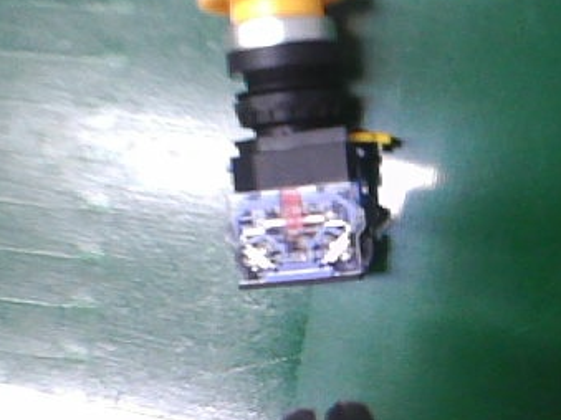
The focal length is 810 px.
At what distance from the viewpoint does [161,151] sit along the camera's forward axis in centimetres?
24.1

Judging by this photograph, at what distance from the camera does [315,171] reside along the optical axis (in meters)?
0.211

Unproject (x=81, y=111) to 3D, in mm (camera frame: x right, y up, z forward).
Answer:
(-58, 29, 246)

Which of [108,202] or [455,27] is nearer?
[455,27]

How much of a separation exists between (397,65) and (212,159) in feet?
0.194

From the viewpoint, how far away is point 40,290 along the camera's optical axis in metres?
0.250

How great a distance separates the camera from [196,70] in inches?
9.38

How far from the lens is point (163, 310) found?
0.792 ft

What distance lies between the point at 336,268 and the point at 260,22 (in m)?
0.066

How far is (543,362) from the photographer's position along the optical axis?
8.51 inches

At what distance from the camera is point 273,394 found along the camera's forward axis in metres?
0.233

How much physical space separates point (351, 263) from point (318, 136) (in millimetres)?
34

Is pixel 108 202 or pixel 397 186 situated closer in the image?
pixel 397 186

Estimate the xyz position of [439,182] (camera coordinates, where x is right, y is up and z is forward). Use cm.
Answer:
(4.4, 0.8, 22.2)

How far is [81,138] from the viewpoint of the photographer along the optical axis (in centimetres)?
24.6

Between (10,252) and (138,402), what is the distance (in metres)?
0.060

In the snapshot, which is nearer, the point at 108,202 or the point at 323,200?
the point at 323,200

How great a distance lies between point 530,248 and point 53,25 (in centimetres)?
15.1

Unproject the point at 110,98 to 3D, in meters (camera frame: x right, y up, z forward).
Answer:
(-0.050, 0.032, 0.244)

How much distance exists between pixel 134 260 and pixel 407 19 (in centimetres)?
10.4

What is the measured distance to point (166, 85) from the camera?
24.0 cm
